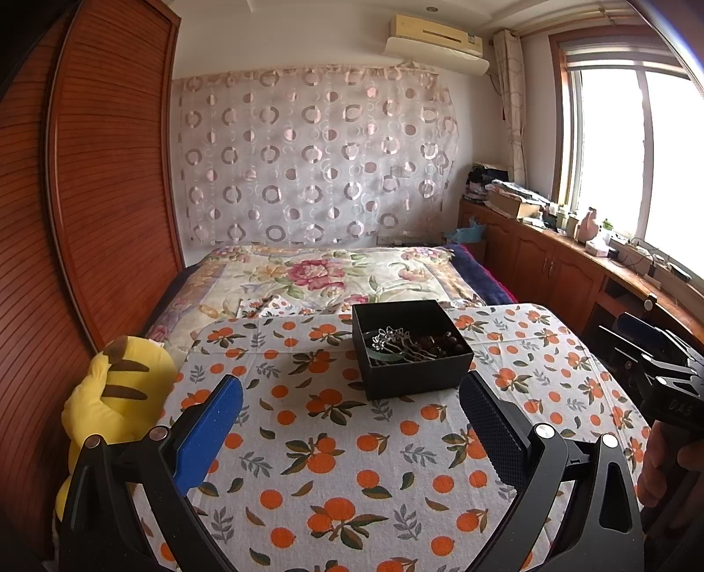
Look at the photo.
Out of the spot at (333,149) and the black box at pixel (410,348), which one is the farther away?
Looks like the spot at (333,149).

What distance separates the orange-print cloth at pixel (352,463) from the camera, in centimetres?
It's 23.3 cm away.

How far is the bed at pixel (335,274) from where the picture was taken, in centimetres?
Maybe 123.3 cm.

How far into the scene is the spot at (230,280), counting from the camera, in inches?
Looks like 43.4 in.

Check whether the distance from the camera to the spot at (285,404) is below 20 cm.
No

